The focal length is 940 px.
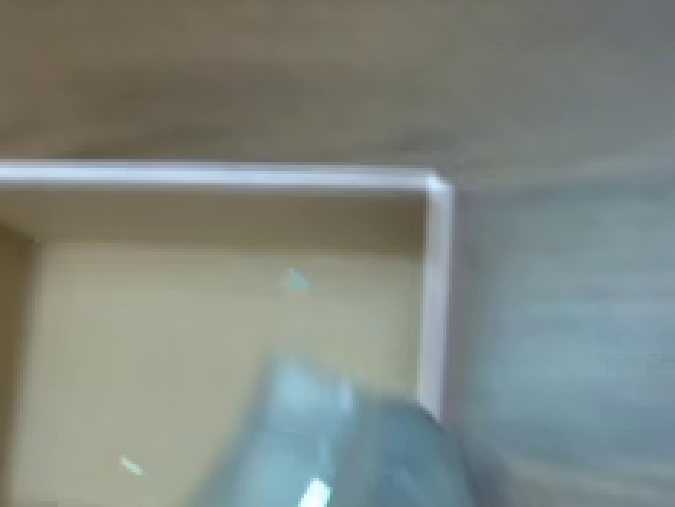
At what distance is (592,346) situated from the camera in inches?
14.10

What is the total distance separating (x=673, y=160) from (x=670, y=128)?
0.01 metres

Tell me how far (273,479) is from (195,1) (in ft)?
0.70

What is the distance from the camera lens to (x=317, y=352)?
37.3 cm

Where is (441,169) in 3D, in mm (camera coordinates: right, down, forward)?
(40, -33, 384)

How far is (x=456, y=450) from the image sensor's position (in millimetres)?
354

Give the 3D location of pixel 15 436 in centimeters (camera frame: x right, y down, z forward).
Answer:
(-13.9, 7.9, 38.8)

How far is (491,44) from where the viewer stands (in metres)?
0.39

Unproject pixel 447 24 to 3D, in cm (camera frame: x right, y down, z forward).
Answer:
(4.3, -9.3, 39.8)

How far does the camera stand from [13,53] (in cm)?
43.3

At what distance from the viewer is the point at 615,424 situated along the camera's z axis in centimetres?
35.1

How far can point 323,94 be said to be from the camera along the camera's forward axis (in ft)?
1.31

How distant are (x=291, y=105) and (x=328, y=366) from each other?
0.11m

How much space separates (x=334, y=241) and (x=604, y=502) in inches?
5.34

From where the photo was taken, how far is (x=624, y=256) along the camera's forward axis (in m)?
0.36

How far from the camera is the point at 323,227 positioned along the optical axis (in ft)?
1.16

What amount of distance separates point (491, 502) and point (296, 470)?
2.84 inches

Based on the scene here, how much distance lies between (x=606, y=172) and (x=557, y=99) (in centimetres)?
3.5
